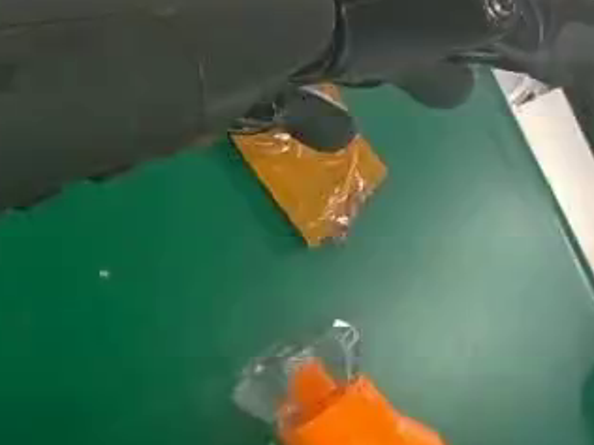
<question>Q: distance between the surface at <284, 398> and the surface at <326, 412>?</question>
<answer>I'd say 2 cm.</answer>
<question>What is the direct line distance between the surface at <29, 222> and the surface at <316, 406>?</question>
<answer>Just about 14 cm.</answer>
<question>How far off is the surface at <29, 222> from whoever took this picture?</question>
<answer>Depth: 36 cm.</answer>
